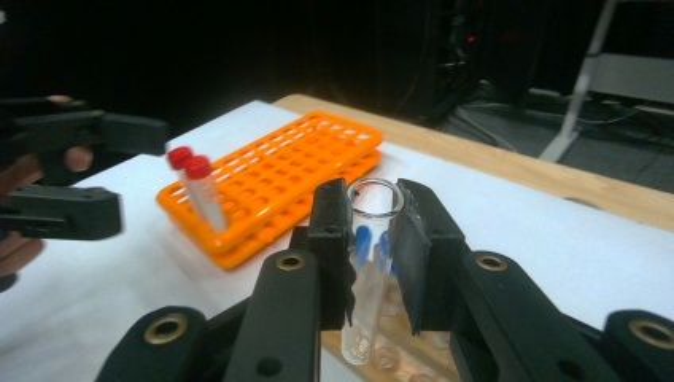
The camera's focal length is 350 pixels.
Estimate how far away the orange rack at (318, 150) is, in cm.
39.0
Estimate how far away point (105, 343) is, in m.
0.28
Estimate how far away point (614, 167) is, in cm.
137.8
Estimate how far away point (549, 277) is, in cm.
29.1
